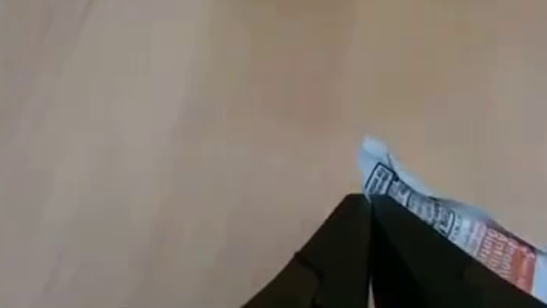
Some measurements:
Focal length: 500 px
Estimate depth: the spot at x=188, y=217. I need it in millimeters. 134
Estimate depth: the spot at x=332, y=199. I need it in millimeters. 139
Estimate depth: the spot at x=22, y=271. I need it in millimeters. 126
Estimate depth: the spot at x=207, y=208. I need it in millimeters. 136
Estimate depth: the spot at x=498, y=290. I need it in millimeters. 64
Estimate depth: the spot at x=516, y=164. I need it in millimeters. 147
